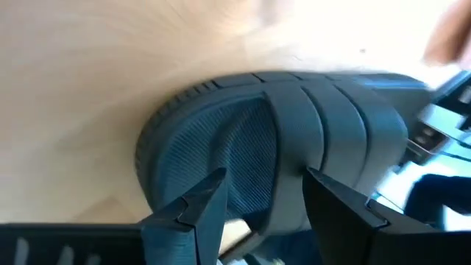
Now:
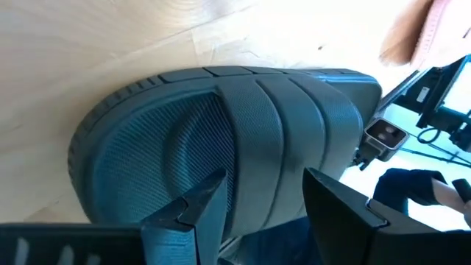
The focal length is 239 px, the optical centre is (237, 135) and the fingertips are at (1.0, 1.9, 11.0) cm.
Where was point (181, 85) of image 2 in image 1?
[232, 90]
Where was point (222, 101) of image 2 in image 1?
[268, 106]
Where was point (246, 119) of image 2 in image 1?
[289, 124]
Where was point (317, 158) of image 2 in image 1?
[356, 165]
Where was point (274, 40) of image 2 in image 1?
[318, 45]
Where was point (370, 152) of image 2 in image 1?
[407, 156]
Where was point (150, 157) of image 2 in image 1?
[203, 157]
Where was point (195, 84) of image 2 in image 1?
[244, 89]
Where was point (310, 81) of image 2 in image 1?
[355, 88]
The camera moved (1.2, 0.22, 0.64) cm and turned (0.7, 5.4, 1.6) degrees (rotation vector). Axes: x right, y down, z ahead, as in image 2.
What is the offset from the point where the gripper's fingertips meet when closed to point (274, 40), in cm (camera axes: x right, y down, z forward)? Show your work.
Match in image 1: (318, 45)
Lens distortion: small
Without the rotation = (318, 45) rotated by (-0.7, -5.4, -1.6) degrees = (291, 49)
Shift in x = 291 - 274 = 17 px
Pixels from centre = 291 - 237 = 54 px
Depth = (focal length × move right - pixels from centre × move ahead) / shift = (239 × 1.2 - 54 × 0.64) / 17 = (286.8 - 34.56) / 17 = 252.24 / 17 = 14.8 cm
Right of the camera = (x - centre x) × depth / focal length = (274 - 237) × 14.8 / 239 = 2.3 cm
Down from the camera = (y - centre y) × depth / focal length = (40 - 135) × 14.8 / 239 = -5.9 cm
Offset = (right, down, depth) - fingertips = (2.3, -5.9, 14.8) - (1.0, 1.9, 11.0) = (1.3, -7.8, 3.8) cm
Would closing now pinch that exact spot? no
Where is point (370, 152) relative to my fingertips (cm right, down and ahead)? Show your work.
Match in image 1: (407, 156)
Lens distortion: small
Without the rotation = (407, 156) rotated by (-0.7, -5.4, -1.6) degrees = (376, 153)
Shift in x = 376 - 370 = 6 px, too small to triangulate
Depth ≈ 31.0 cm
Right of the camera ≈ 17.4 cm
Down from the camera ≈ 2.3 cm
Offset = (right, down, depth) - fingertips = (17.4, 2.3, 31.0) - (1.0, 1.9, 11.0) = (16.4, 0.4, 20.0) cm
Would closing now pinch that exact spot? no
